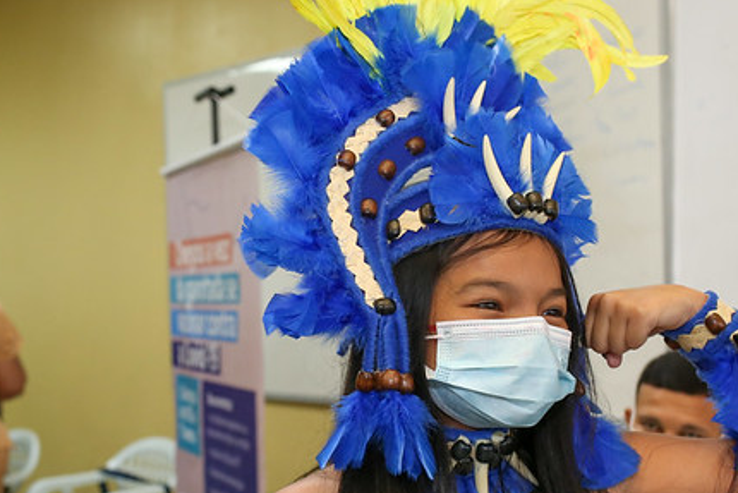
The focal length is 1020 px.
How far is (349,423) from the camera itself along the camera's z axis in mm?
1262

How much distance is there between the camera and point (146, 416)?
5.48 metres

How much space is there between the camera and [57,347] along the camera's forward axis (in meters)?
6.29

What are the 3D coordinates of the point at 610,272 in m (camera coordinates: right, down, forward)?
(0.81, 0.09, 3.52)

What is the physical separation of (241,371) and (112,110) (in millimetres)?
3154

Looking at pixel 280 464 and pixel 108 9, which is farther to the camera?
pixel 108 9

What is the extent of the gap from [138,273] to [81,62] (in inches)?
54.9

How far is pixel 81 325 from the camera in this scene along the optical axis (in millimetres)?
6057

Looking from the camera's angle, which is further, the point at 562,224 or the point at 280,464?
the point at 280,464

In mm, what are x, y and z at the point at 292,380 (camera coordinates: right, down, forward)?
(-349, 612, 4616)

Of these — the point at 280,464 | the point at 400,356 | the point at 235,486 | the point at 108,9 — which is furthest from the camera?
the point at 108,9

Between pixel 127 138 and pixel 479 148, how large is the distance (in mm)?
4596

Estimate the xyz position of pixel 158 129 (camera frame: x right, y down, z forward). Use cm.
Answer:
(-111, -61, 538)

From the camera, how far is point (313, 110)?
1334 mm

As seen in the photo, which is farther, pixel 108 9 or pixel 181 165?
pixel 108 9

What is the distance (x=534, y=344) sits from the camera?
4.16 ft

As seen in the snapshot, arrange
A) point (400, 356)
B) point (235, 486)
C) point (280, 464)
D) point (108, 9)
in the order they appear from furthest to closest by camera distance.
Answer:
point (108, 9), point (280, 464), point (235, 486), point (400, 356)

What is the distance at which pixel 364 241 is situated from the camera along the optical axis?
129 cm

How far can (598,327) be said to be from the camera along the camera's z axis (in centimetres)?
143

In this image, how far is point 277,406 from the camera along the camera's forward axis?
4.79 meters

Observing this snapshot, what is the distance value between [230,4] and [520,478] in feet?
13.1

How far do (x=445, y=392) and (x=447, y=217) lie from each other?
0.22 m

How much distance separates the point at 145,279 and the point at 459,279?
4.38m
